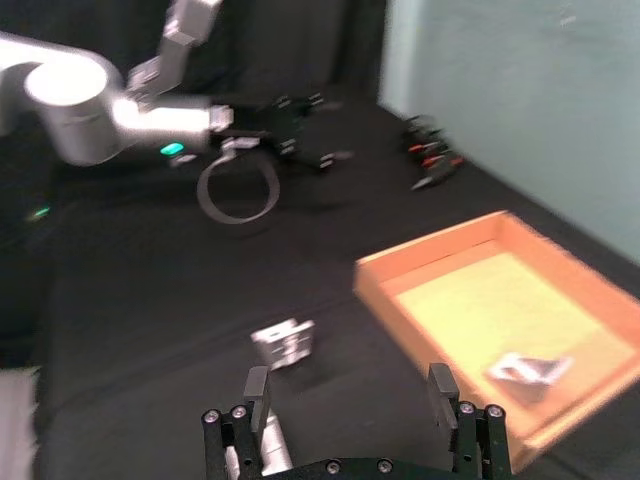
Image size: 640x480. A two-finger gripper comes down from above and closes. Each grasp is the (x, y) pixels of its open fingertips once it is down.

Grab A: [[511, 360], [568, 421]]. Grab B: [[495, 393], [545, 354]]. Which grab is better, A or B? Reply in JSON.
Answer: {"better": "B", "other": "blocked"}

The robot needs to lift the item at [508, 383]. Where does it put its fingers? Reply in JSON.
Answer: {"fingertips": [[516, 409], [544, 357]]}

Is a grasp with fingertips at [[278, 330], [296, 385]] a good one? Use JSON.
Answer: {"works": true}

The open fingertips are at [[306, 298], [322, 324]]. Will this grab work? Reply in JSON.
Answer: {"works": false, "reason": "misses"}

